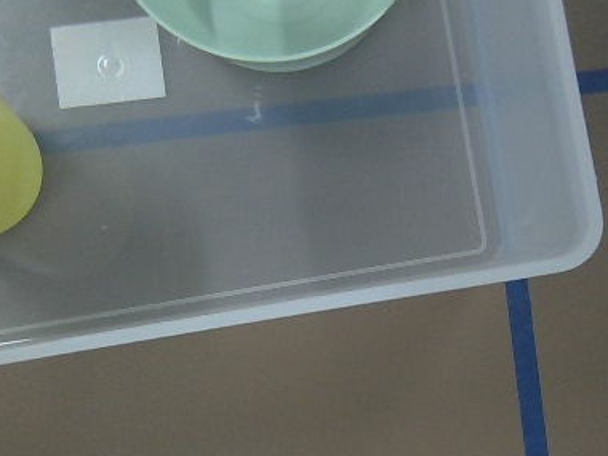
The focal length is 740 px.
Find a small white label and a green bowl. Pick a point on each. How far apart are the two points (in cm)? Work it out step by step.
Small white label: at (106, 61), depth ≈ 31.2 cm
Green bowl: at (261, 5), depth ≈ 31.2 cm
Offset in the image plane ≈ 6.9 cm
Depth offset = 31.2 - 31.2 = 0.0 cm
Straight-line distance = sqrt(offset in the image plane^2 + depth offset^2) = sqrt(6.9^2 + 0.0^2) = 6.9 cm
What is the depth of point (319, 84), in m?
0.314
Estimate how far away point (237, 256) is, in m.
0.313
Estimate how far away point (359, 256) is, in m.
0.315
